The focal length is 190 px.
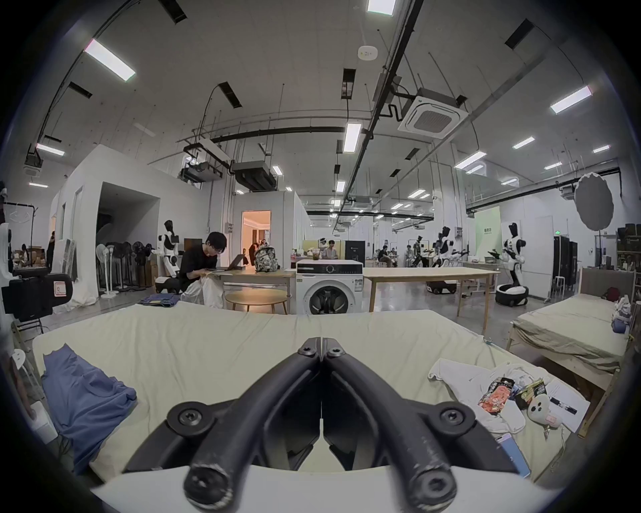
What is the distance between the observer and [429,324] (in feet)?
2.829

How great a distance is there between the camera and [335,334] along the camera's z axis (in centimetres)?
82.7

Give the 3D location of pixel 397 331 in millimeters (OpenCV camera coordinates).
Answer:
(370, 360, 825)

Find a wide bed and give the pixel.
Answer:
[242, 332]

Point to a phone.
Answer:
(513, 454)

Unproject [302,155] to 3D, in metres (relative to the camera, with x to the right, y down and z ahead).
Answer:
(-0.809, -4.516, 7.688)

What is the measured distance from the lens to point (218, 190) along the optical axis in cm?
583.1

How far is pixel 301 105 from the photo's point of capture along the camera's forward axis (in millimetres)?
4477

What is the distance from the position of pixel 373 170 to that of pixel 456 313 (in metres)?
7.712

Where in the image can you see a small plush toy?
(541, 409)

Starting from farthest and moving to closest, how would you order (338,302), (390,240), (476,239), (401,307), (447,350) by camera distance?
(390,240), (476,239), (401,307), (338,302), (447,350)

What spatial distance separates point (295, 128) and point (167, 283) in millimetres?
4373

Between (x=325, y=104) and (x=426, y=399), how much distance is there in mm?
6350

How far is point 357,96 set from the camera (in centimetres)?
404.9

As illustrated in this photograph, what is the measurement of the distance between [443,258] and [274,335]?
4.293m

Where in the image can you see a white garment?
(468,379)

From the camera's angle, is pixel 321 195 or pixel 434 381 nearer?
pixel 434 381

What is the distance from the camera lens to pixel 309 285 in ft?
5.369

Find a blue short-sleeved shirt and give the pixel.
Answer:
(84, 392)

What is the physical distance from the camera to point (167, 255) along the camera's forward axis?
311.9 centimetres

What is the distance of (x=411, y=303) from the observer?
3.431 metres

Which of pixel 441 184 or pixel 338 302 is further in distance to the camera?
pixel 441 184
